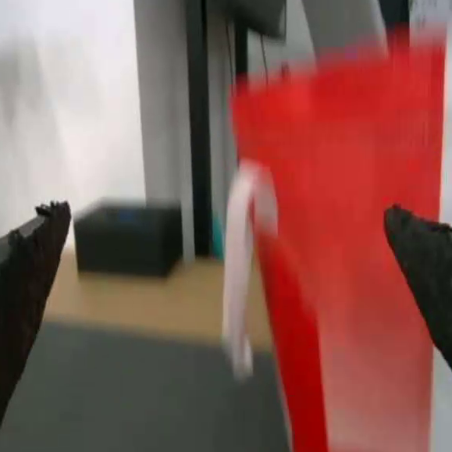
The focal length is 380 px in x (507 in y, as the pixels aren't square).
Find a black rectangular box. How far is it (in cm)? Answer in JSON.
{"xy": [133, 240], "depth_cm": 76.0}
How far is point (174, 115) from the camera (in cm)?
99.1
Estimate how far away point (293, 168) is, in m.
0.193
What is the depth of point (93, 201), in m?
0.928
